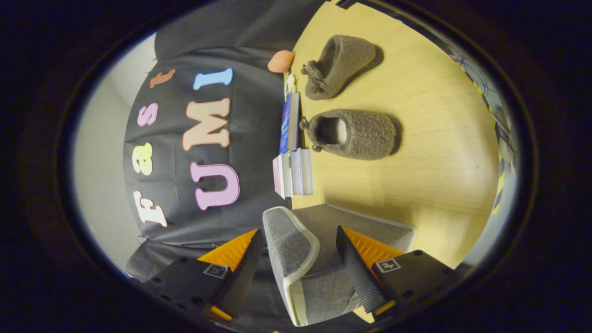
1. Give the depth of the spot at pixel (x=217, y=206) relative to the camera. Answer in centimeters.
about 82.2 cm
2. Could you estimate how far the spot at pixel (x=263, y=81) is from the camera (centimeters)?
about 83.3 cm
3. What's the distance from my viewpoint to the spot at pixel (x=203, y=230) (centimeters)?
about 79.0 cm
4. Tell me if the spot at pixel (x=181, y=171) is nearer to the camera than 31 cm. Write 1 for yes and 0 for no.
0
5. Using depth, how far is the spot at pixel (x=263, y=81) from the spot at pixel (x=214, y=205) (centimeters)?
about 98.5 cm
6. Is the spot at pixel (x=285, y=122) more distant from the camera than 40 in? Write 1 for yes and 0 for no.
0
